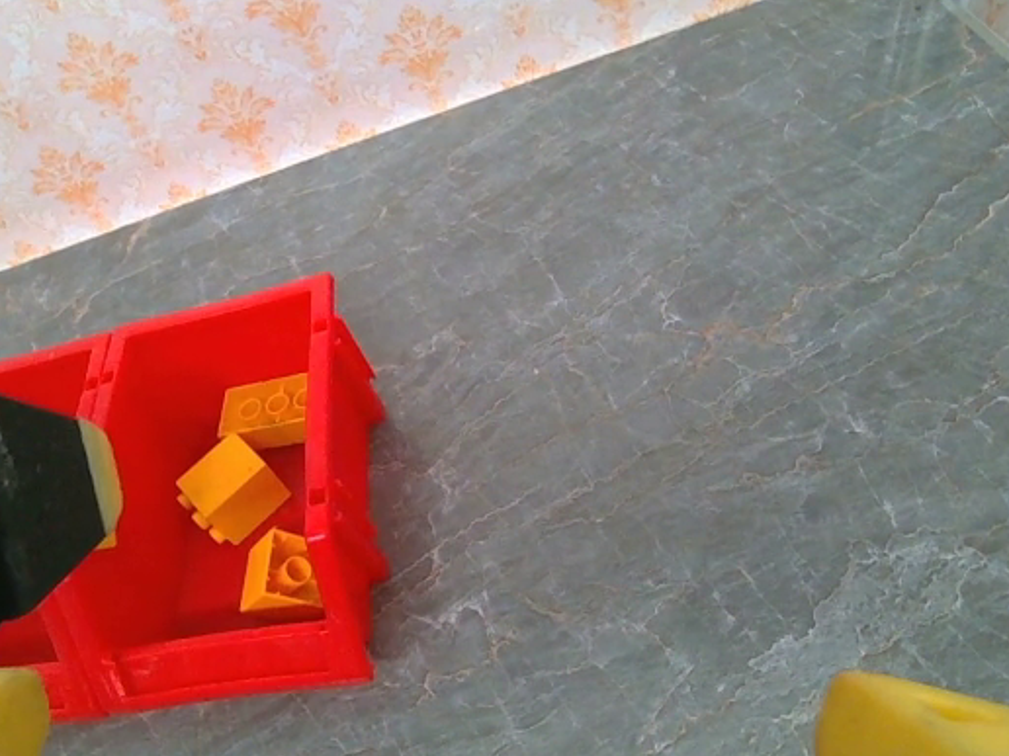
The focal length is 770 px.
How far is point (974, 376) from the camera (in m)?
0.327
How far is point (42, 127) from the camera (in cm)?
54.7
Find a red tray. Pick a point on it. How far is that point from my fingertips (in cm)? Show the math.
Where the fingertips would meet: pixel (435, 709), depth: about 9.3 cm
Red tray: pixel (143, 631), depth: about 34.4 cm
Ahead = object depth - fingertip depth = 34.4 - 9.3 = 25.1 cm
Right of the fingertips: about -13.1 cm
Down from the fingertips: about 6.0 cm
Distance = sqrt(ahead^2 + right^2 + down^2) = sqrt(25.1^2 + (-13.1)^2 + 6.0^2) = 28.9 cm
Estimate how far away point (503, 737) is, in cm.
30.2
